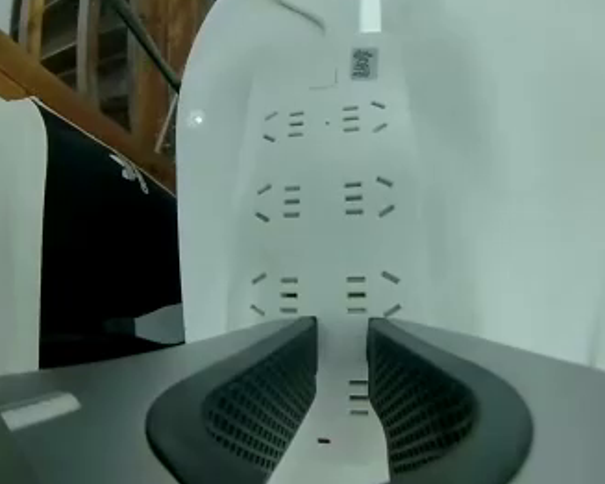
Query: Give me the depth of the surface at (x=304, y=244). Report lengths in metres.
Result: 0.133 m from the camera.
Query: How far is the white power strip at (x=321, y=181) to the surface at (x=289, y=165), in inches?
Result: My estimate is 0.7 in.
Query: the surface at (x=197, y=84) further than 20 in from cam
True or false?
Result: false
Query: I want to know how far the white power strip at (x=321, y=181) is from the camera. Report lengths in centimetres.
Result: I'd say 13.3 cm.
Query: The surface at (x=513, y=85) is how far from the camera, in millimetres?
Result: Looks like 129 mm.
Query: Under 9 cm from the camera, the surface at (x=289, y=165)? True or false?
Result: false
